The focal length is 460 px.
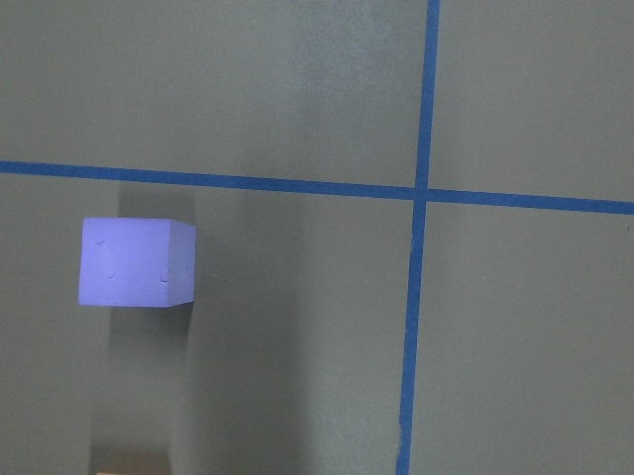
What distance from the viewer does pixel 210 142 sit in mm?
376

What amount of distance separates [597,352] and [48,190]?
45.9 centimetres

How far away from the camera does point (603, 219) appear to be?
1.185 ft

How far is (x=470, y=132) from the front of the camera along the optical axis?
36.8 centimetres

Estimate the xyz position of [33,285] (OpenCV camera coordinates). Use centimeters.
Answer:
(-23.0, 4.0, 37.3)

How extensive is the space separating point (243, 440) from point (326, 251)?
0.162m

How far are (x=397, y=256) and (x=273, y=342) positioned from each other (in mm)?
120

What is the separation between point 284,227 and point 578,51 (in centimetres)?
27.5

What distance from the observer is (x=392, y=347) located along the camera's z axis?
14.19 inches

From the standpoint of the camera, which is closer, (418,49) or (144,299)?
(144,299)

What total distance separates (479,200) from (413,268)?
7.6 cm

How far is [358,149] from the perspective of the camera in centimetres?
37.1

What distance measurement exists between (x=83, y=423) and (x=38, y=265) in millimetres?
132

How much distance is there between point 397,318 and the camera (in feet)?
1.187

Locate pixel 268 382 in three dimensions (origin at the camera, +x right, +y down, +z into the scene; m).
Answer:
(-0.037, 0.115, 0.362)

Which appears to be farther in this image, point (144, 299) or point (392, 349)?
point (392, 349)

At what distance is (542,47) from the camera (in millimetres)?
370

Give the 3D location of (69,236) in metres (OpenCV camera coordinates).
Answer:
(-0.201, -0.001, 0.375)

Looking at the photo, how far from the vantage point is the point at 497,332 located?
14.13 inches

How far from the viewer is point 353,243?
366 mm
